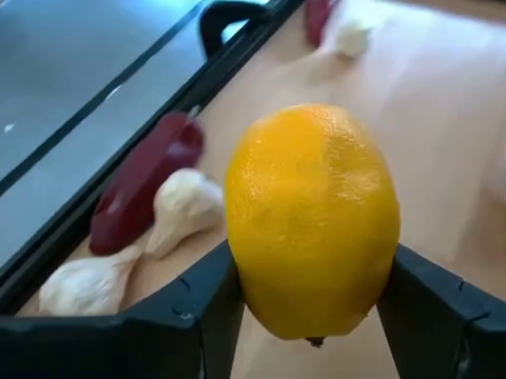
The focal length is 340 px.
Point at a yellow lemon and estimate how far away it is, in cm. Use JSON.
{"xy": [311, 215], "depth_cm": 7.8}
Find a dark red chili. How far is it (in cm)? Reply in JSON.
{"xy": [142, 181], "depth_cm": 24.4}
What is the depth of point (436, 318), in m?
0.07
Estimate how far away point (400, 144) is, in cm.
27.8
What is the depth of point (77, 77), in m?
1.79
